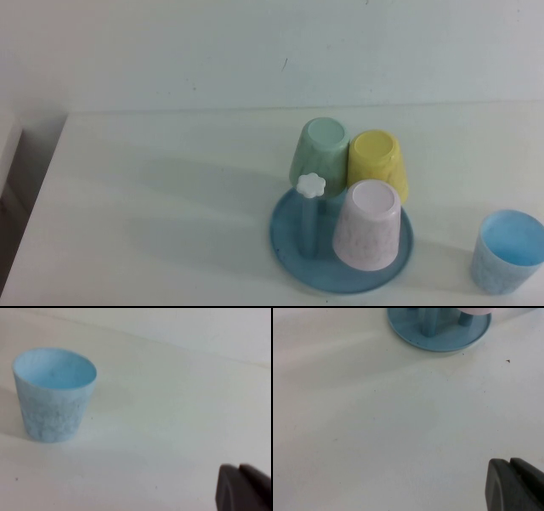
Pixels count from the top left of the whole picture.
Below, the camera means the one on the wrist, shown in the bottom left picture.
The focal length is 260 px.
Is point x=229, y=422 farther from the camera than the cup @ x=53, y=395? Reply YES or NO. -> YES.
What depth does the camera see point x=132, y=399 at, in metres? A rough figure will do. -> 0.39m.
Tell me the distance between the camera and point x=58, y=415. Give it in metres. A rough figure will do. -> 0.25m.
How much is the distance from the cup @ x=53, y=395 to point x=194, y=398, in metres? A rough figure will do. -> 0.28m.
